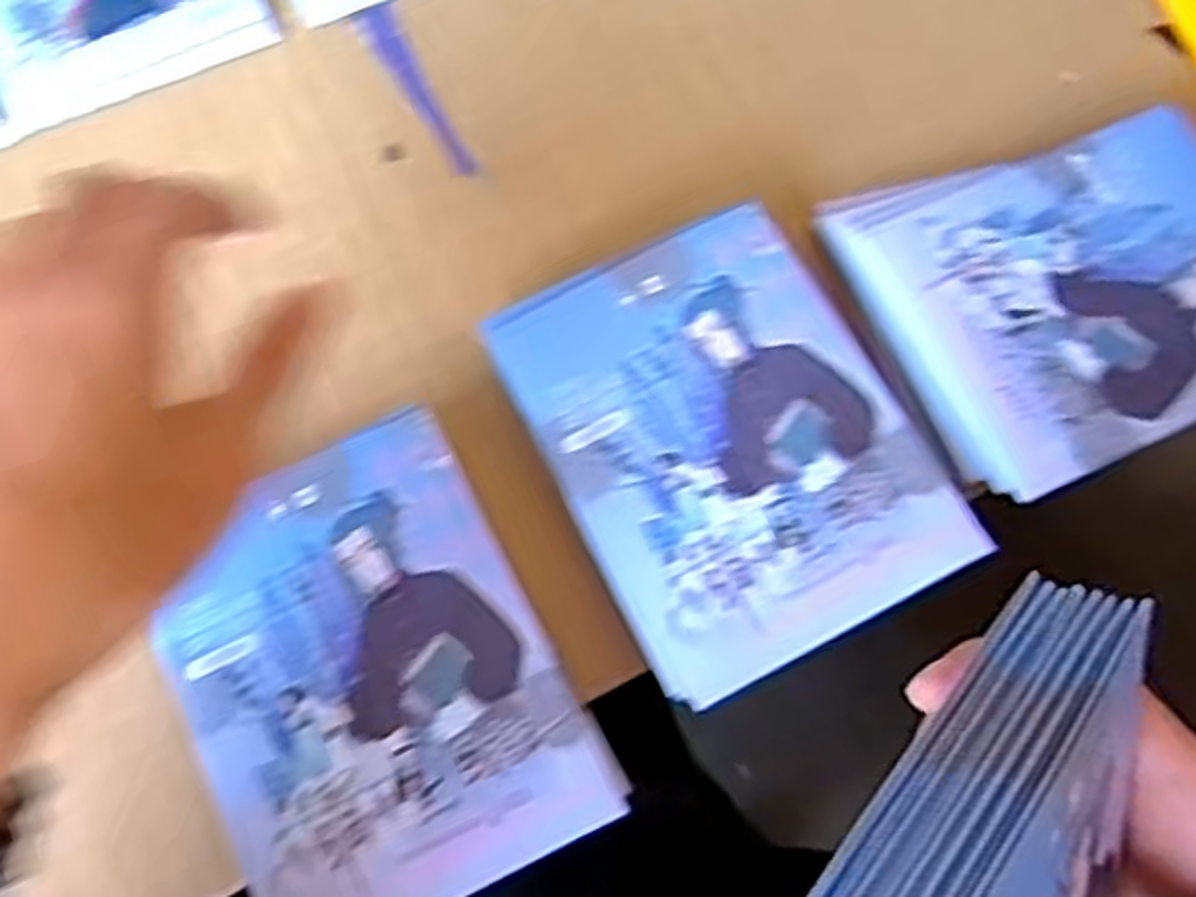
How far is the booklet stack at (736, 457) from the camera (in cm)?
37.8
